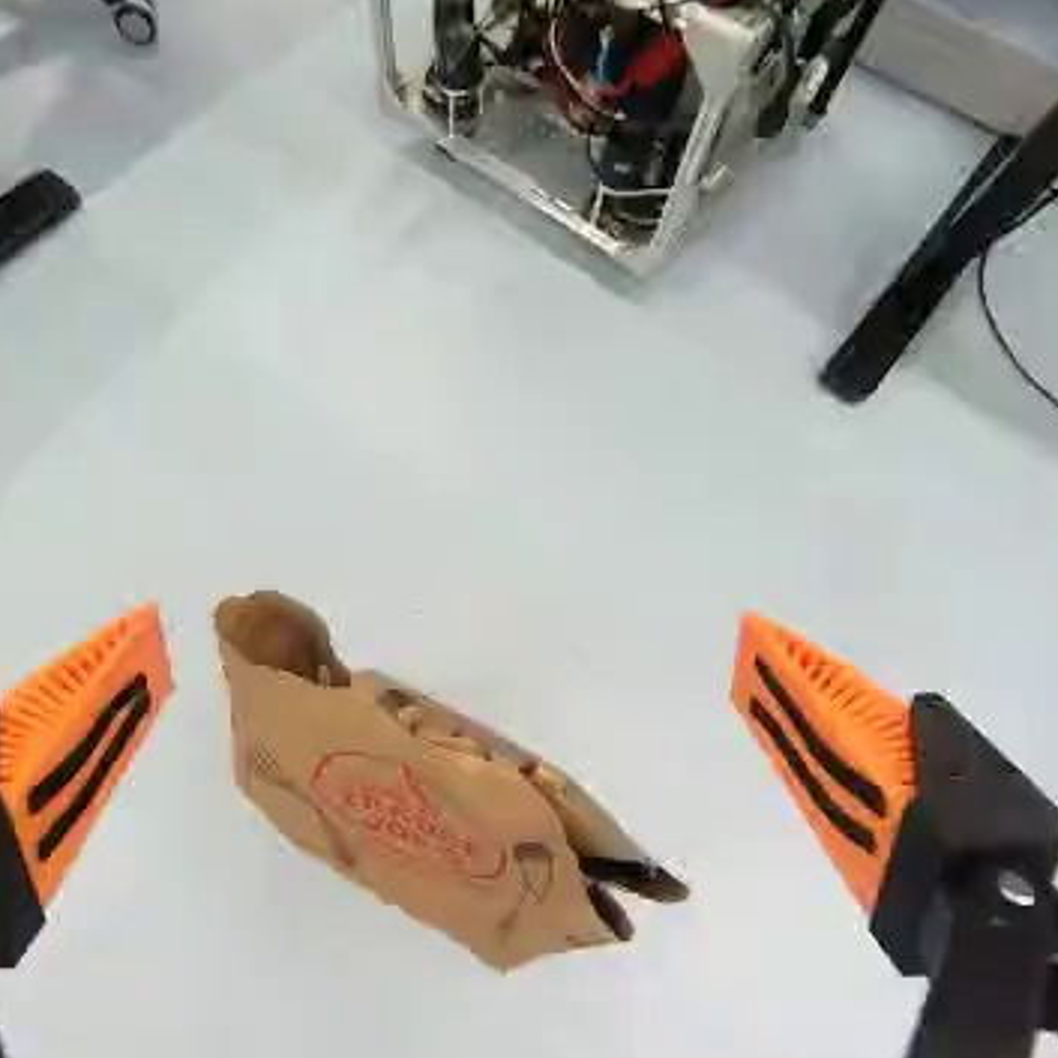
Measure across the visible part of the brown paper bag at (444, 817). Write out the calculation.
True size: about 33.4 cm
Endpoints: (227, 677), (630, 937)
Size in pixels = sqrt((630 - 227)^2 + (937 - 677)^2) = 480 px
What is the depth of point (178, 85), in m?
1.21
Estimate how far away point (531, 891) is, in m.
0.56
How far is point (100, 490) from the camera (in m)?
0.92
